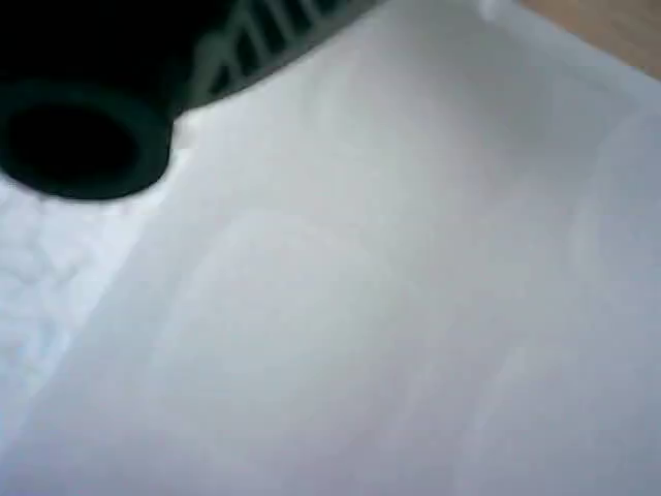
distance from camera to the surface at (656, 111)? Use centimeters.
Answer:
That's 14.5 centimeters.
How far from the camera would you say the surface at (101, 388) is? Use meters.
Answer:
Maybe 0.116 meters.
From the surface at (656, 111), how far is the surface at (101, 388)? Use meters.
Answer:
I'd say 0.177 meters.
